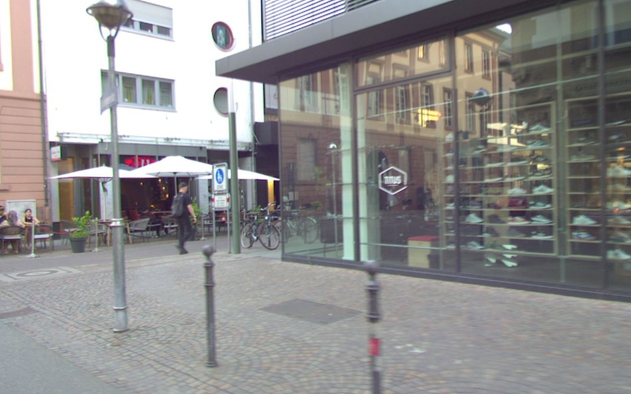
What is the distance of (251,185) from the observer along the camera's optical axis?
23562 millimetres

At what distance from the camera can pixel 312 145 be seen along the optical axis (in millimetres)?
26552

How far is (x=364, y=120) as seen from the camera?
925cm

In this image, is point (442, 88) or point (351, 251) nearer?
point (351, 251)

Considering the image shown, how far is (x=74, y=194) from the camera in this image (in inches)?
775

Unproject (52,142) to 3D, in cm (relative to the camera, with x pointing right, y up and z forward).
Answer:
(-901, 182, 1795)

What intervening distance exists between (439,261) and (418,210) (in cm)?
168

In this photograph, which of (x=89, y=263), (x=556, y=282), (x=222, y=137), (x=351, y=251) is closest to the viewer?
(x=556, y=282)

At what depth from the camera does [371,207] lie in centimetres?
930

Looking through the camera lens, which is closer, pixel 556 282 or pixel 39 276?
pixel 556 282

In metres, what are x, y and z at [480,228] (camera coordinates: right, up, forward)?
(2.93, -0.54, 8.73)

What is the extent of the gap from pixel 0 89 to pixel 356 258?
14.1 meters

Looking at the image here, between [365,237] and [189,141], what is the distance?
13968 millimetres

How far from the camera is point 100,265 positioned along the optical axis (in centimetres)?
1150

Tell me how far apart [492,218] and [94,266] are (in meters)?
8.26

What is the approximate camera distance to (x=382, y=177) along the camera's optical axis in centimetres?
1003

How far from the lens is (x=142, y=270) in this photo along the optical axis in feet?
33.6

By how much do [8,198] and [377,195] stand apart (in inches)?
534

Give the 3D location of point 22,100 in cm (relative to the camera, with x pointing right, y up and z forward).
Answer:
(-965, 310, 1734)

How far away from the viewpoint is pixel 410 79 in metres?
7.84

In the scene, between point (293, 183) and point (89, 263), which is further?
point (293, 183)

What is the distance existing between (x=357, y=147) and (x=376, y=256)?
1953 mm

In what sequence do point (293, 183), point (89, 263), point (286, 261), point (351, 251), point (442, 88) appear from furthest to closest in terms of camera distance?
point (293, 183) > point (89, 263) > point (442, 88) > point (286, 261) > point (351, 251)
